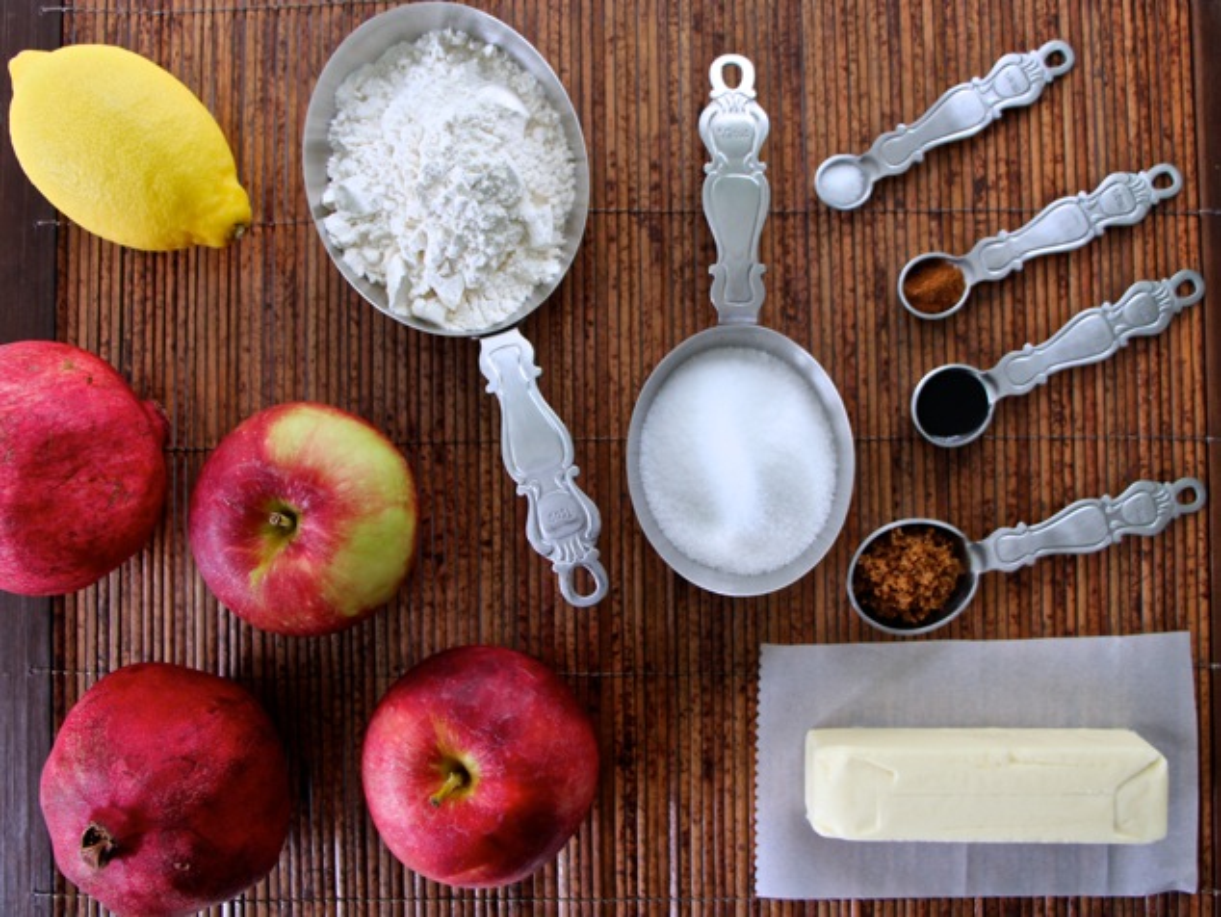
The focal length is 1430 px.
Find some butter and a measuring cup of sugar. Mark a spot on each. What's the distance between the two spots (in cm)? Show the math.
Butter: pixel (987, 783), depth ≈ 46.1 cm
Measuring cup of sugar: pixel (740, 401), depth ≈ 46.9 cm
Offset in the image plane ≈ 14.7 cm
Depth offset = 46.9 - 46.1 = 0.8 cm
Total distance = √(offset in the image plane² + depth offset²) = √(14.7² + 0.8²) = 14.7 cm
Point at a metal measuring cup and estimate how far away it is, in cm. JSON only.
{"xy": [740, 324], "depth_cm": 47.7}
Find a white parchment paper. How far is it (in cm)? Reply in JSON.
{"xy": [971, 700], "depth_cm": 48.9}
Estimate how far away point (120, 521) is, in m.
0.453
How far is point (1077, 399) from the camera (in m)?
0.496
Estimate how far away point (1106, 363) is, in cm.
49.7
